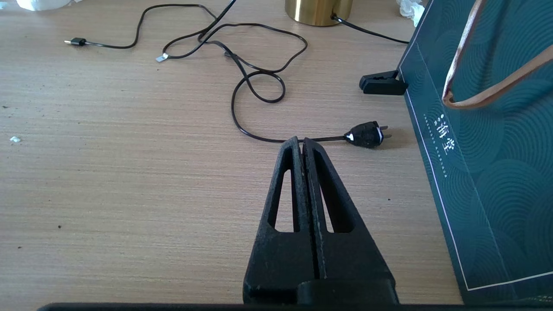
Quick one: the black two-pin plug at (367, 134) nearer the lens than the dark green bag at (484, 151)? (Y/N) N
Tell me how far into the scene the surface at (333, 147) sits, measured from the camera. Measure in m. About 0.374 m
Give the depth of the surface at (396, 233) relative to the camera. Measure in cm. About 31.0 cm
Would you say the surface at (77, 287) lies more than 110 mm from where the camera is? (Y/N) Y
